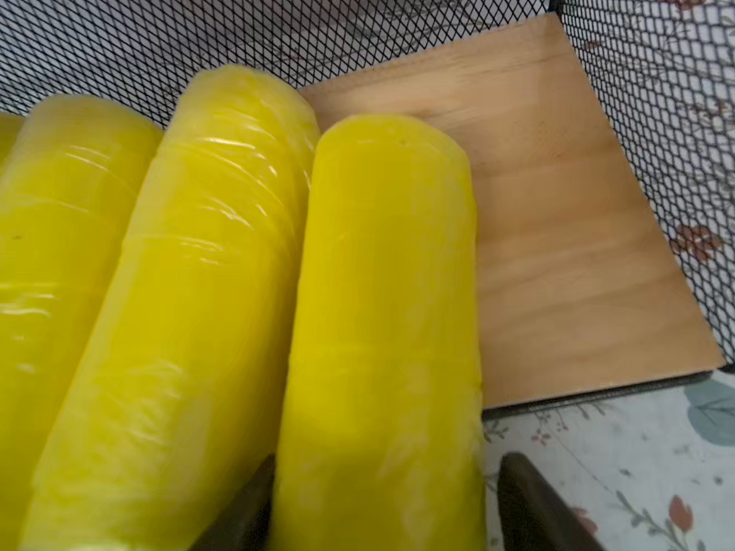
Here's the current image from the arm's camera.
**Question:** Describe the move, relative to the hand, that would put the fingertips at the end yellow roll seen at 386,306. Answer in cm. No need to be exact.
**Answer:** 0 centimeters left, then 4 centimeters up, then 1 centimeter forward

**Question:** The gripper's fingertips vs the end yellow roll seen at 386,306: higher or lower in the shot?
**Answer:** lower

